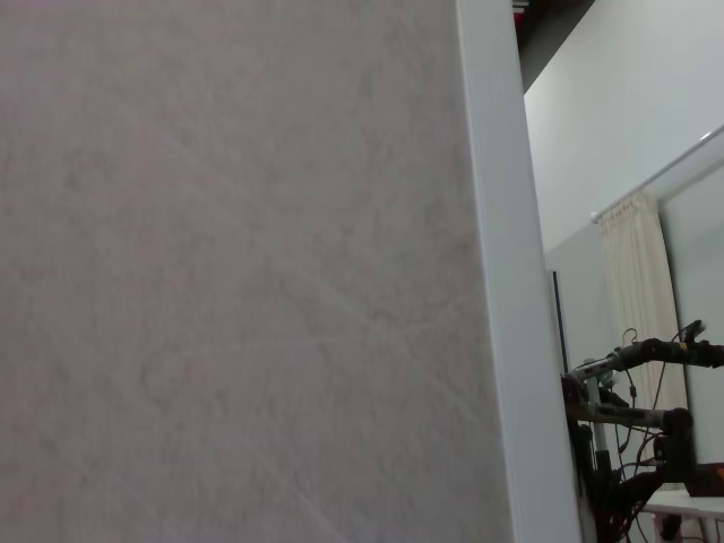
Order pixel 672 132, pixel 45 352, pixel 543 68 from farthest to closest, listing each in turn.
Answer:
1. pixel 543 68
2. pixel 672 132
3. pixel 45 352

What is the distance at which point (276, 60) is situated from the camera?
2.189 feet

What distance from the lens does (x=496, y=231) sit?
0.652 meters

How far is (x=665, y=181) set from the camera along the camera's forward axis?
10.767ft

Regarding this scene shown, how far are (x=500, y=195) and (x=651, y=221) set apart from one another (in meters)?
2.979

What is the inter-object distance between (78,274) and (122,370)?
0.300 ft

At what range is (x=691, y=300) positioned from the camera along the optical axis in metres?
3.138

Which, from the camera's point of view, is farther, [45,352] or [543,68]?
[543,68]

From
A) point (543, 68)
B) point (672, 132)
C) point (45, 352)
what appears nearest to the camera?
point (45, 352)

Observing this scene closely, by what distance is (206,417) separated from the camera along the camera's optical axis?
1.915 feet

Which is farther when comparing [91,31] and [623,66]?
[623,66]

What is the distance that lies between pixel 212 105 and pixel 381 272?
22.3cm

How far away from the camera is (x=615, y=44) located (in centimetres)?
376.2

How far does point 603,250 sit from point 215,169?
3300 millimetres

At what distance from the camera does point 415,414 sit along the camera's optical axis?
2.015 feet

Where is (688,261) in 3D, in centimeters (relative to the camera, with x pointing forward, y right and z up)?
(318.9, 147.0, 5.2)

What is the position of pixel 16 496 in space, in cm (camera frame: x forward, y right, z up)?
(54.9, -28.1, -17.7)

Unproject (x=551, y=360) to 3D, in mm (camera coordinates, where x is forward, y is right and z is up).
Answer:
(633, 168, -80)

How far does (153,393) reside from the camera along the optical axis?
58.0 cm

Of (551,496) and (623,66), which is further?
(623,66)

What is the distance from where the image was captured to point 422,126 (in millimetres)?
673

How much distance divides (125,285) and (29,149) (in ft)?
0.498

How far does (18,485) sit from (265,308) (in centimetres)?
24.0
